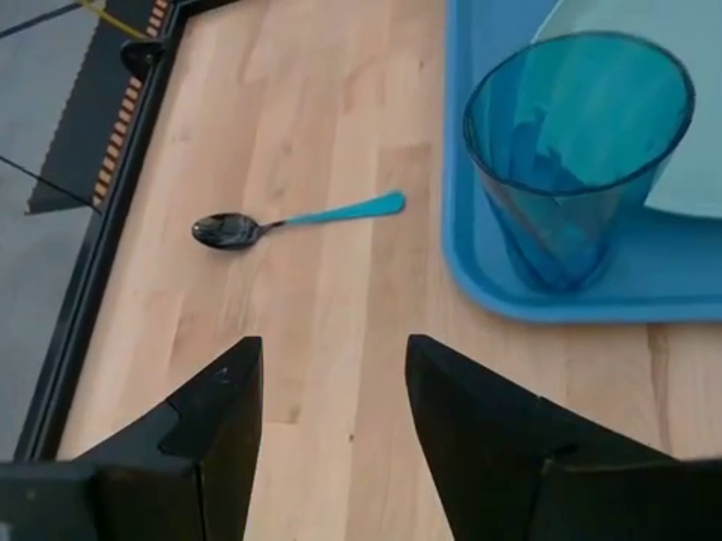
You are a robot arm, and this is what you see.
Question: For the quickest grab of the spoon @ (229, 230), should the gripper parked at the right or left edge of the picture be used?
Answer: left

Question: Looking through the camera, which side of the spoon @ (229, 230) does the cup @ (579, 110) not sit on, right or left?
Answer: left

Question: If the goal is to get the cup @ (579, 110) nearer the photo's vertical midline, should I tap its right or left side?
Answer: right

